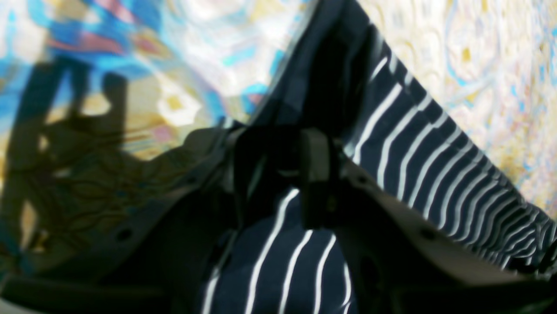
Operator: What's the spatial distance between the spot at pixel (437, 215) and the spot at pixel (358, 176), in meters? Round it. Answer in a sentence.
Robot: The Euclidean distance from the spot at pixel (437, 215) to the spot at pixel (358, 176) measures 0.17 m.
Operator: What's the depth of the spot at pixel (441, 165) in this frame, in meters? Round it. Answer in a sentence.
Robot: Looking through the camera, the spot at pixel (441, 165) is about 0.19 m away.
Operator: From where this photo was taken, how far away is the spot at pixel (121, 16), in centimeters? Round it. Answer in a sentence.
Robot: From where the picture was taken, the spot at pixel (121, 16) is about 9 cm away.
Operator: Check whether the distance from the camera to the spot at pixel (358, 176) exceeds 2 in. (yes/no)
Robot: Yes
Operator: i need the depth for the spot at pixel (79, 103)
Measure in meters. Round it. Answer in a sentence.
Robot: The camera sees the spot at pixel (79, 103) at a depth of 0.09 m.
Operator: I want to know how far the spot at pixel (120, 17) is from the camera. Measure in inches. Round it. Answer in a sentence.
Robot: The range from the camera to the spot at pixel (120, 17) is 3 in.
